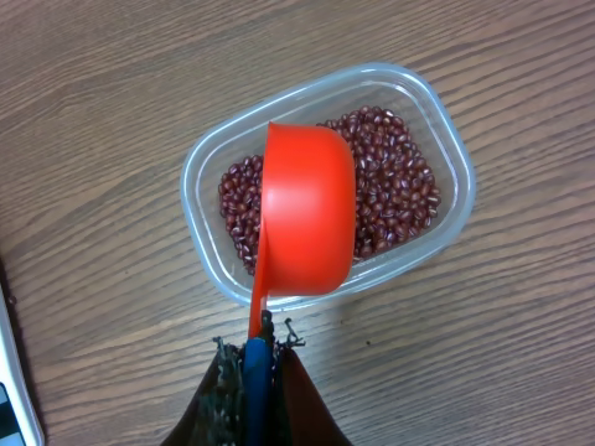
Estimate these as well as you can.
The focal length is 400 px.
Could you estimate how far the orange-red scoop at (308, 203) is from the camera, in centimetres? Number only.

10.0

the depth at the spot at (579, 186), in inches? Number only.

11.3

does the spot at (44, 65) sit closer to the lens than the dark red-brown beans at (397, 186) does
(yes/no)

no

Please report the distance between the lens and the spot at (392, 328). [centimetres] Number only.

28.3

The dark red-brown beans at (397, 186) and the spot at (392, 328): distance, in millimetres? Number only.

101

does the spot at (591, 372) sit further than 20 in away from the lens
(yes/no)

no

